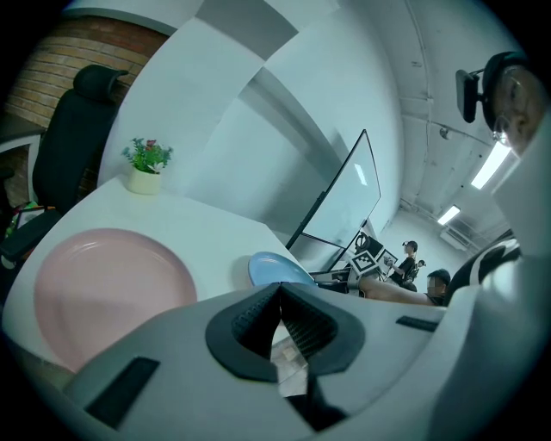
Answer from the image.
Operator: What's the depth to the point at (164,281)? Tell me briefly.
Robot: The point at (164,281) has a depth from the camera of 0.18 m.
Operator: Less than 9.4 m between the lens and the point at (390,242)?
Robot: yes
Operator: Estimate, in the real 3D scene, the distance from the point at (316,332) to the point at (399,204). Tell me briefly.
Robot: As the crow flies, the point at (316,332) to the point at (399,204) is 5.65 m.
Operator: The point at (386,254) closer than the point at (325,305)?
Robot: no
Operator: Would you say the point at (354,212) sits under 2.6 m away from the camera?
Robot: yes
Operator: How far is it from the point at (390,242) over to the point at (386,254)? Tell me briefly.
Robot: The estimated distance from the point at (386,254) to the point at (390,242) is 2.22 m.
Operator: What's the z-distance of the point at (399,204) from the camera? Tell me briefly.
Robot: The point at (399,204) lies at roughly 3.68 m from the camera.
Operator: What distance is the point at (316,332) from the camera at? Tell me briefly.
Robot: Looking through the camera, the point at (316,332) is about 0.06 m away.
